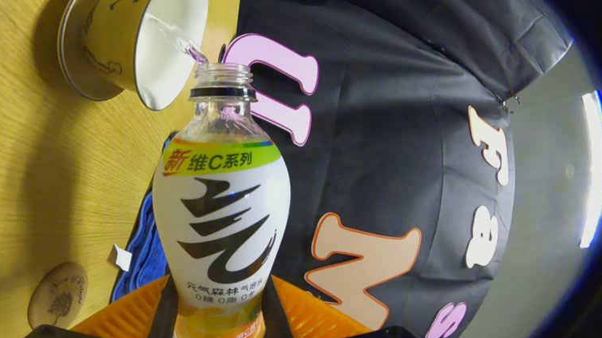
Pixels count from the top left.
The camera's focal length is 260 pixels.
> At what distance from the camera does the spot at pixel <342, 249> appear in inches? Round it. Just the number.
24
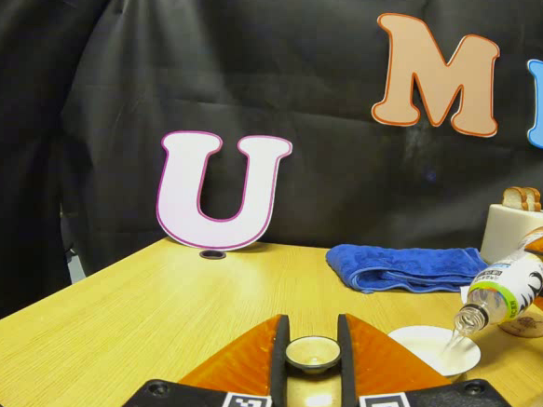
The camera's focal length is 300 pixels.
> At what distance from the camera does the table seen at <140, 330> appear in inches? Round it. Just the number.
11
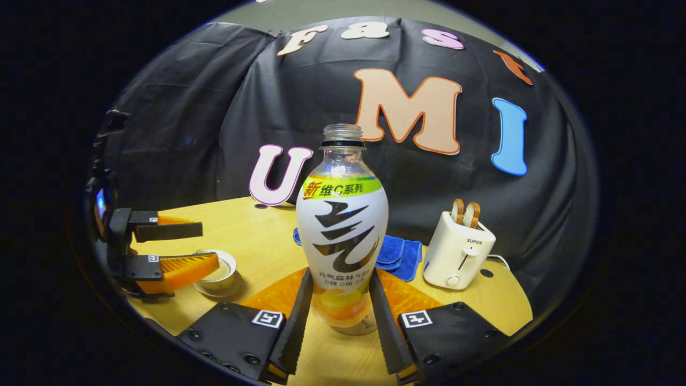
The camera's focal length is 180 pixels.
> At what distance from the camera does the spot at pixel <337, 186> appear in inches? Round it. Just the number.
3
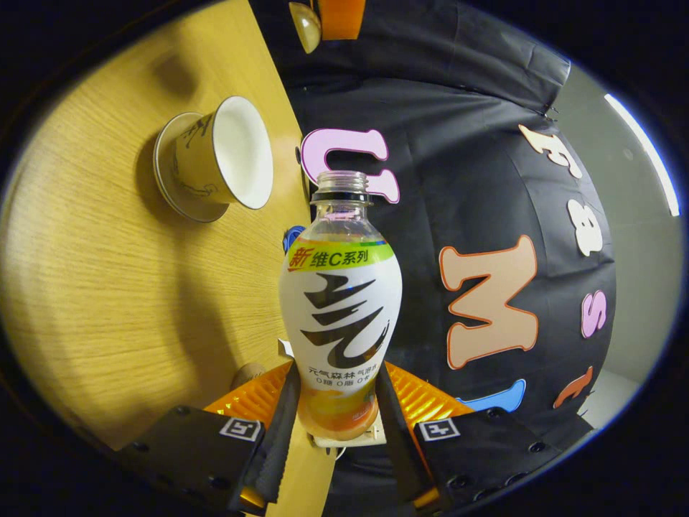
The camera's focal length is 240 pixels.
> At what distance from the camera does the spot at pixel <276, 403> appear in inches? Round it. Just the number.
3
